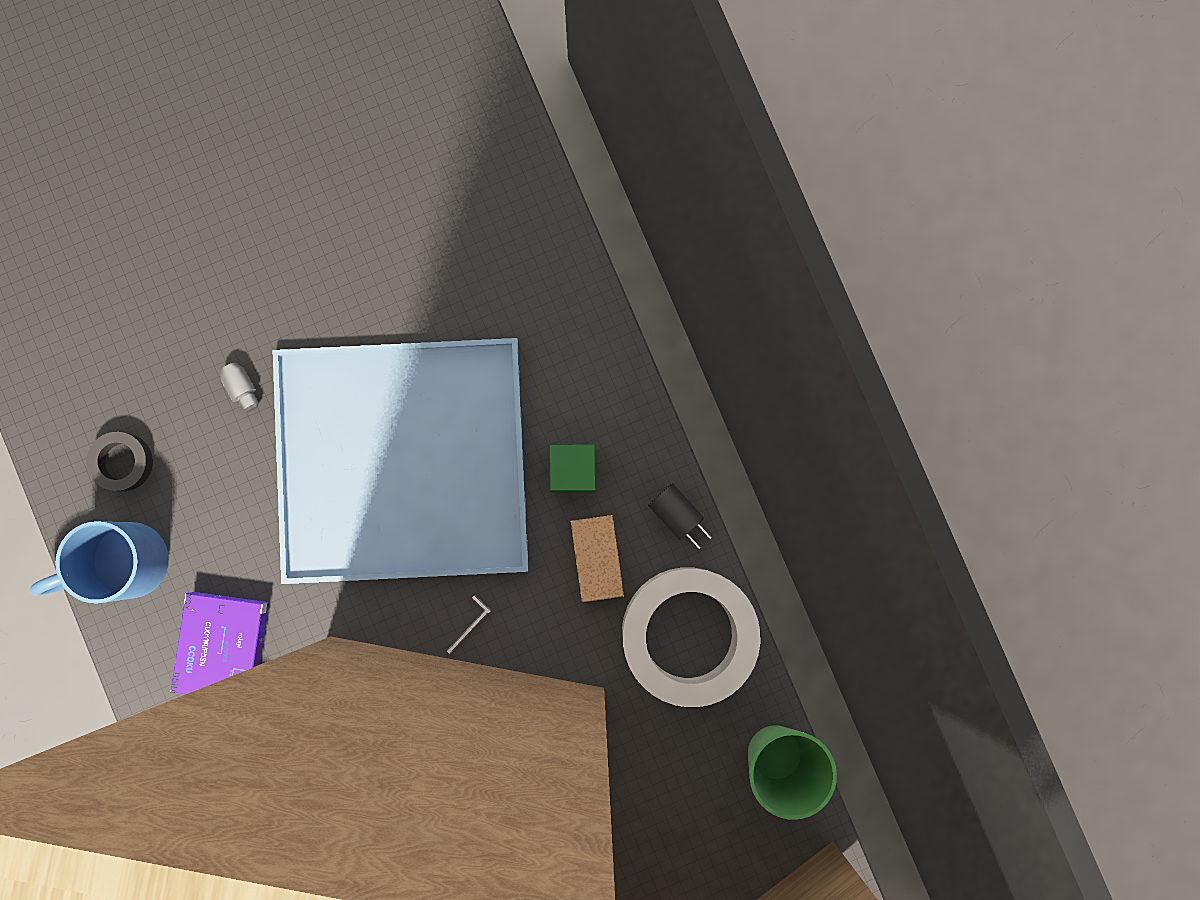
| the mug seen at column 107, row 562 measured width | 9.0 cm |
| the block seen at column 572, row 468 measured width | 3.9 cm |
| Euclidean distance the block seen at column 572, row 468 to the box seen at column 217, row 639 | 33.2 cm |
